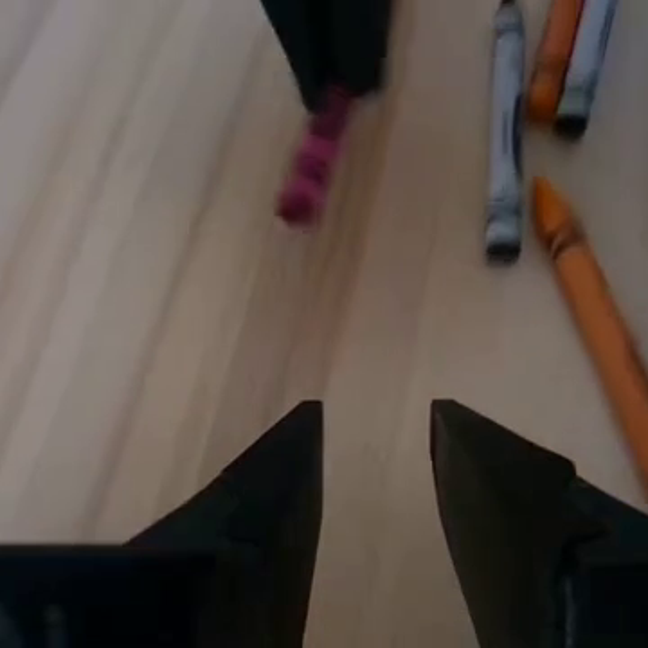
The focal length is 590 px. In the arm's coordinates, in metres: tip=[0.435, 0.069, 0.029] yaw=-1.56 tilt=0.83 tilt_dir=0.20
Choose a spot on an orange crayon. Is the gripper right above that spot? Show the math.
Orange crayon: at (616, 353)
Going straight down, the gripper lands at: (404, 464)
Offset right in the image ≈ 0.048 m
Offset up in the image ≈ 0.020 m
Image right, in the arm's axes = (cos(yaw), sin(yaw)) = (cos(-1.56), sin(-1.56)) = (0.011, -1.000)
Image up, in the arm's axes = (-sin(yaw), cos(yaw)) = (1.000, 0.011)
Move = offset right × image right + offset up × image up = 0.048 × (0.011, -1.000) + 0.020 × (1.000, 0.011) = (0.021, -0.048) m
New position = tip + move = (0.435, 0.069) + (0.021, -0.048) = (0.456, 0.021) m
Distance to move = √(0.021² + (-0.048)²) = 0.052 m
Lined up (within 0.02 m)? 0.052 ≥ 0.02, so no
